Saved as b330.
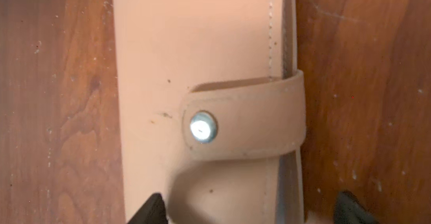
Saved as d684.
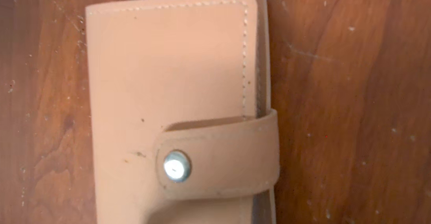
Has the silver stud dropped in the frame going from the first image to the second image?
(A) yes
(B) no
A
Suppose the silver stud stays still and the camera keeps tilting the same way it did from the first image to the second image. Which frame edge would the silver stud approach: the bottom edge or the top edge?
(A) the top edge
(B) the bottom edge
B
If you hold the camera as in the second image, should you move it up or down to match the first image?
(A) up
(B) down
B
